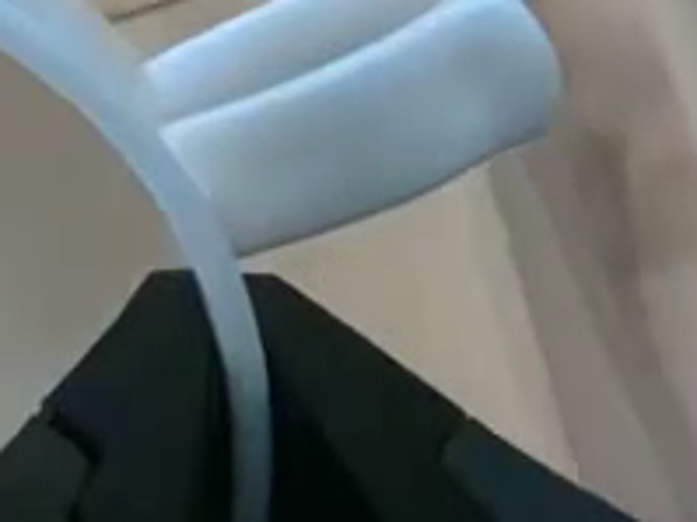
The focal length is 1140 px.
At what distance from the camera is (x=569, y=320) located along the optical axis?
426 millimetres

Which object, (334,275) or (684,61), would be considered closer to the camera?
(334,275)

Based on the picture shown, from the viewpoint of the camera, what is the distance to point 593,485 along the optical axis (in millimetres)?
412

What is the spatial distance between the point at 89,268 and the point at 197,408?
2.13 inches

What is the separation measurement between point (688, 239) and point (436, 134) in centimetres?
33.7

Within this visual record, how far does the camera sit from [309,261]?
0.40 metres

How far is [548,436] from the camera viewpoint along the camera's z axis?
37.4cm

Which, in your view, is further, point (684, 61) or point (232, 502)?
point (684, 61)

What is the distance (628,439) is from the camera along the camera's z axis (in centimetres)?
41.4

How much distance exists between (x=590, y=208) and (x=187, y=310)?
0.35 metres

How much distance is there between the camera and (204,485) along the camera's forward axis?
80 mm

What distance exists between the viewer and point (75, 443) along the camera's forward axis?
0.232 feet

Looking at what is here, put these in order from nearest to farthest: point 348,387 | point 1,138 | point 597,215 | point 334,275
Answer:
1. point 348,387
2. point 1,138
3. point 334,275
4. point 597,215

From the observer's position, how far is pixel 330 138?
0.349 ft

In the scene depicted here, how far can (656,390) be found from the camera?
41.7 centimetres

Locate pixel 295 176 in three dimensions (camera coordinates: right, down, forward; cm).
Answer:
(-0.5, -0.8, 10.6)

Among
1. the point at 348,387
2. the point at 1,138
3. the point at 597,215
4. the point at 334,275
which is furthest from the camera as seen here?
the point at 597,215

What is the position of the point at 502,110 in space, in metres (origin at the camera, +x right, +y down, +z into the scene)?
(0.014, -0.014, 0.108)

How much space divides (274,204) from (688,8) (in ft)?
1.23

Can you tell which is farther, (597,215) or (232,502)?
(597,215)

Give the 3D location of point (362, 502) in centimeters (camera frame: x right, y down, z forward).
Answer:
(0.0, 1.4, 6.8)

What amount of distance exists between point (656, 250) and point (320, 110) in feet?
1.11
